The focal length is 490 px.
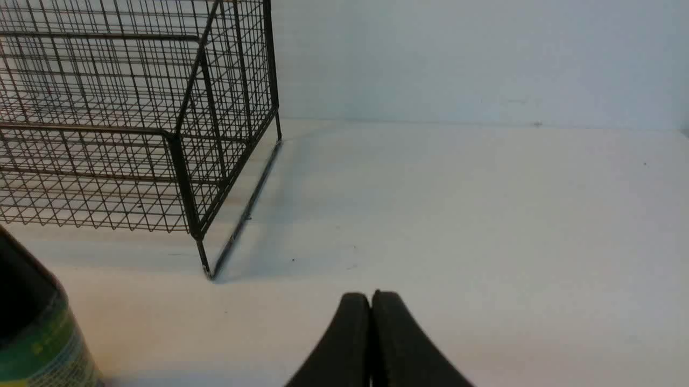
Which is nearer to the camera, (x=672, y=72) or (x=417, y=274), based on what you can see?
(x=417, y=274)

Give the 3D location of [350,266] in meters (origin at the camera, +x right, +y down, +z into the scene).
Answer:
(0.005, 0.053, 0.375)

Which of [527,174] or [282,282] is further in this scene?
[527,174]

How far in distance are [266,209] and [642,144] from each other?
1.376 feet

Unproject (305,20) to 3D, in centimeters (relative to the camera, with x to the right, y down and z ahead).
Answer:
(-4.2, -19.4, 53.2)

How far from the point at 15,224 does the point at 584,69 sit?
576 millimetres

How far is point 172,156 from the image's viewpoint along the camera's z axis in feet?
0.95

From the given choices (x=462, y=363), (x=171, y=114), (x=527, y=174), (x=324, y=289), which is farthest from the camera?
(x=171, y=114)

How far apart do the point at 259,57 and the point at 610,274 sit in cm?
35.4

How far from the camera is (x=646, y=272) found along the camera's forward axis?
1.217 ft

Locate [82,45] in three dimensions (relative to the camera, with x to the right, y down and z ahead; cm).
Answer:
(-29.9, -17.4, 56.0)

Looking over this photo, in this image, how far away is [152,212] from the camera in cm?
42.5

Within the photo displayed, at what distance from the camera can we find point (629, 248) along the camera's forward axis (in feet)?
1.30

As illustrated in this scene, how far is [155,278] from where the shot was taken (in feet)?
1.18

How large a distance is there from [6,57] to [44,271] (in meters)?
0.49

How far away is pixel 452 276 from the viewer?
1.204 feet

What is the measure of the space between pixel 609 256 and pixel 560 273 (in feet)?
0.16

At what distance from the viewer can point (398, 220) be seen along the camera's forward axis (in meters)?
0.42

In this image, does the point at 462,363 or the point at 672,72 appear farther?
the point at 672,72

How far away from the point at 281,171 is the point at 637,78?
40.0cm

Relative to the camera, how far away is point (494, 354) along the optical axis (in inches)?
12.08

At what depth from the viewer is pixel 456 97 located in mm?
567

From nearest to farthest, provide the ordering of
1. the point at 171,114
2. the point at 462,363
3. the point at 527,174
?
the point at 462,363 < the point at 527,174 < the point at 171,114
